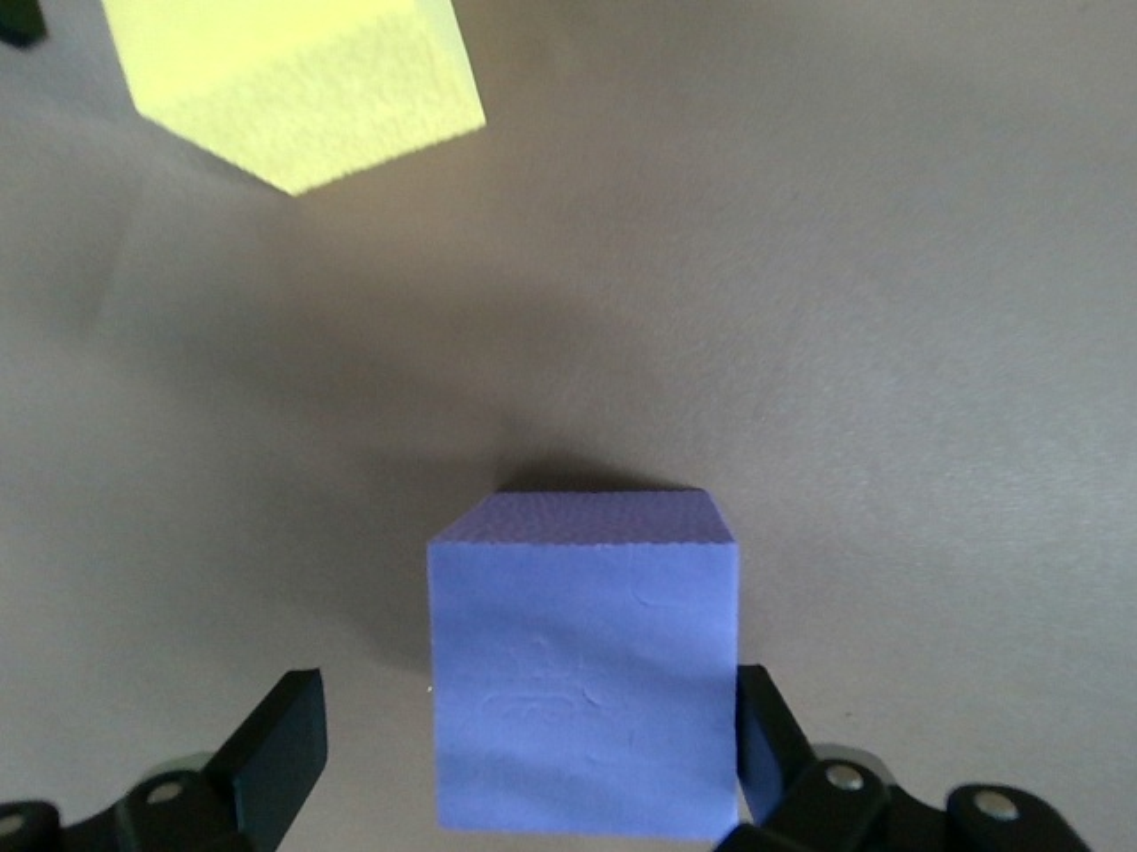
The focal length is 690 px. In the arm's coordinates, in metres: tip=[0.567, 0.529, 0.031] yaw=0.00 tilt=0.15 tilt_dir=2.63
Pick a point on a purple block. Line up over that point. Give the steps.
Purple block: at (583, 668)
Going straight down, the gripper lands at: (527, 678)
Gap right in the picture ≈ 0.016 m
Gap up in the picture ≈ 0.015 m
Picture right, in the arm's axes = (cos(yaw), sin(yaw)) = (cos(0.00), sin(0.00)) = (1.000, 0.000)
Picture up, in the arm's axes = (-sin(yaw), cos(yaw)) = (0.000, 1.000)
Move = gap right * picture right + gap up * picture up = 0.016 * (1.000, 0.000) + 0.015 * (0.000, 1.000) = (0.016, 0.015) m
Target = tip + move = (0.567, 0.529) + (0.016, 0.015) = (0.583, 0.544) m
Distance to move = sqrt(0.016^2 + 0.015^2) = 0.022 m
Lined up to begin with (within 0.02 m)? 0.022 >= 0.02, so no
